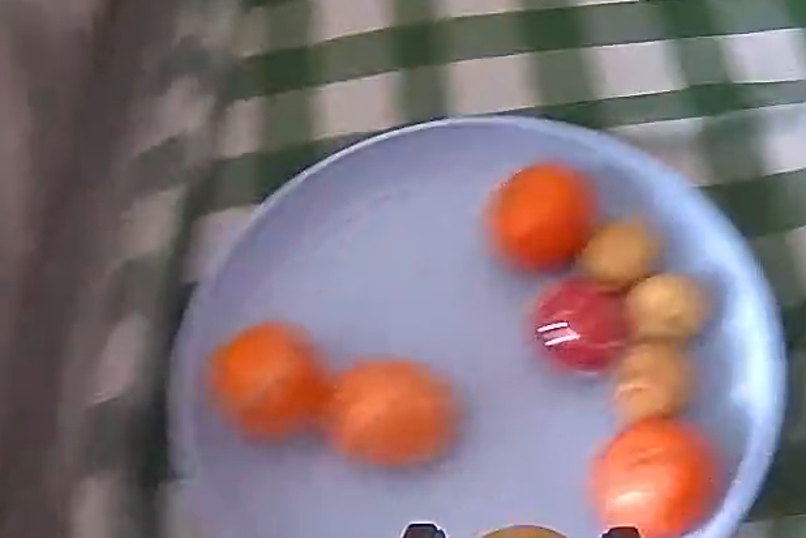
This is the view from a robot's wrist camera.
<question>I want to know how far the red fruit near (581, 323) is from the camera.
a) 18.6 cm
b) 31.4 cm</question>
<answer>b</answer>
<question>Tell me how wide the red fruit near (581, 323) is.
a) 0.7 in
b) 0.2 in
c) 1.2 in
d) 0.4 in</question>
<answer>c</answer>
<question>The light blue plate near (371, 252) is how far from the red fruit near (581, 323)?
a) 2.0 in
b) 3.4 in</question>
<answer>b</answer>
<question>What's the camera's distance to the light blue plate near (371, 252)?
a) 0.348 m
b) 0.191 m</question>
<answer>a</answer>
